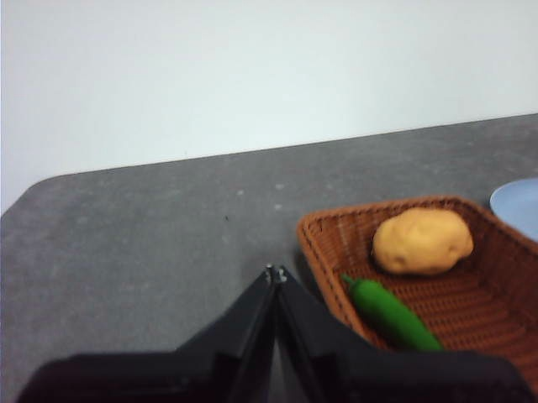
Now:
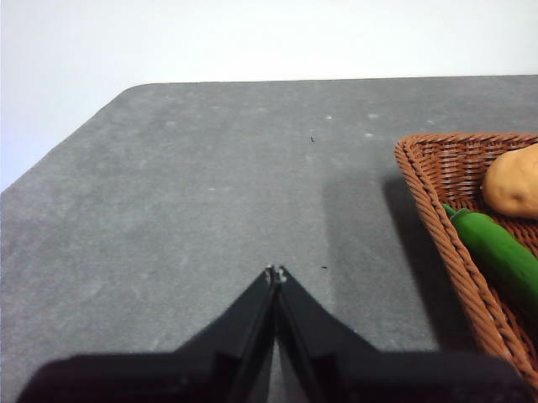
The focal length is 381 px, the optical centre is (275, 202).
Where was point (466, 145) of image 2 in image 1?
[354, 217]
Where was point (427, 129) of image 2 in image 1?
[327, 194]
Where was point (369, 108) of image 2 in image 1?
[276, 179]
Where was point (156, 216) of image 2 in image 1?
[74, 329]
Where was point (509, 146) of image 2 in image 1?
[389, 212]
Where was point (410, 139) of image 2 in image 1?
[307, 219]
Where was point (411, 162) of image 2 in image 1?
[309, 242]
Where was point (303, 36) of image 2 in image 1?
[207, 118]
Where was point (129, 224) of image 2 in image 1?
[45, 344]
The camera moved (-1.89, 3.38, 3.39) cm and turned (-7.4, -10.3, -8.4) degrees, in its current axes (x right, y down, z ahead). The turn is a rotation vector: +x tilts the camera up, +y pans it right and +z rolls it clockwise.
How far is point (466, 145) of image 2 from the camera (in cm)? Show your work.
Match in image 1: (354, 217)
Lens distortion: small
With the camera's turn undone = (354, 217) rotated by (7.4, 10.3, 8.4) degrees = (429, 184)
Shift in y = 184 - 145 = 39 px
Pixels from centre = 184 - 202 = -18 px
Depth = (focal length × move down - pixels from centre × move ahead) / shift = (381 × 3.38 - (-18) × 3.39) / 39 = (1287.78 - (-61.02)) / 39 = 1348.8 / 39 = 34.6 cm
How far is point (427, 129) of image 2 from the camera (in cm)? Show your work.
Match in image 1: (327, 194)
Lens distortion: small
With the camera's turn undone = (327, 194) rotated by (7.4, 10.3, 8.4) degrees = (404, 156)
Shift in y = 156 - 129 = 27 px
Pixels from centre = 156 - 202 = -46 px
Depth = (focal length × move down - pixels from centre × move ahead) / shift = (381 × 3.38 - (-46) × 3.39) / 27 = (1287.78 - (-155.94)) / 27 = 1443.72 / 27 = 53.5 cm
